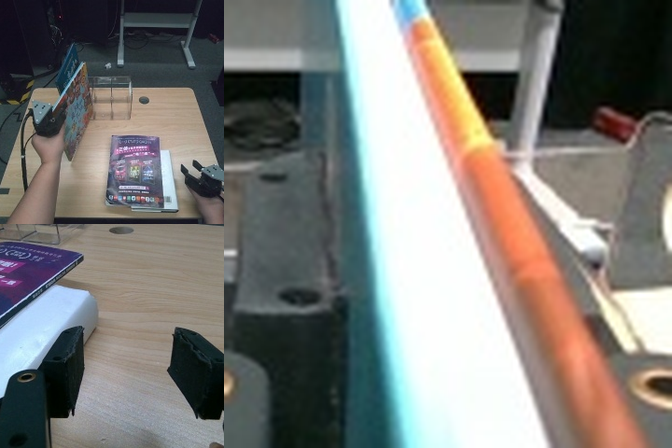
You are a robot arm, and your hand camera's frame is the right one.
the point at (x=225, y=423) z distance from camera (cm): 6.9
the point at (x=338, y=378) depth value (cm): 8.8
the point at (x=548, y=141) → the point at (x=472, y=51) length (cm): 47.6
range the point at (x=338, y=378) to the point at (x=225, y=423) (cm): 2.0
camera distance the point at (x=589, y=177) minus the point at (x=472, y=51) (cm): -158.0
